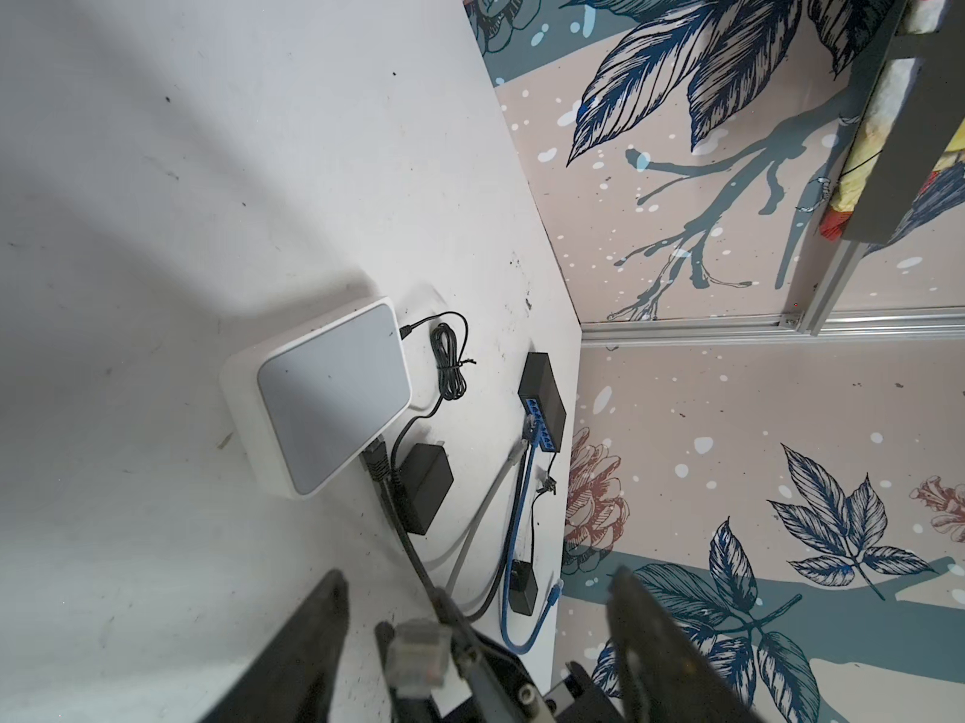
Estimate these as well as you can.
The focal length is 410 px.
With respect to the fingertips, the black adapter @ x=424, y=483 shows up on the left side of the frame.
The gripper lines up with the white router by moving to the left.
